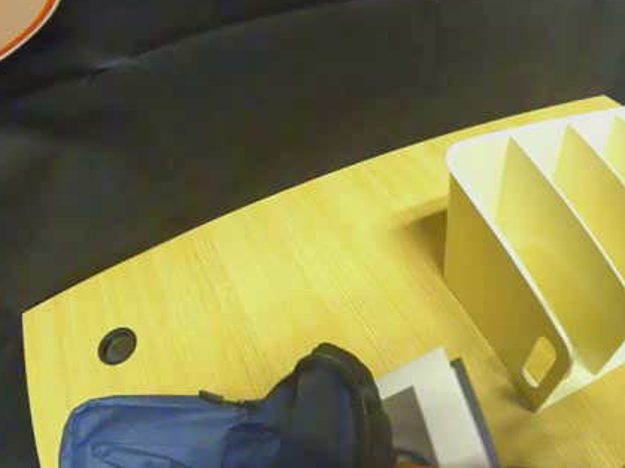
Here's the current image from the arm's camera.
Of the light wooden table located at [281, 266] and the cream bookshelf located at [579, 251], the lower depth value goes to the cream bookshelf.
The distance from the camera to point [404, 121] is 68.8 cm.
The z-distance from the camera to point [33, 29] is 32.9 cm.
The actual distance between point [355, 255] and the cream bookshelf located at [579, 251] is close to 29.2 cm.
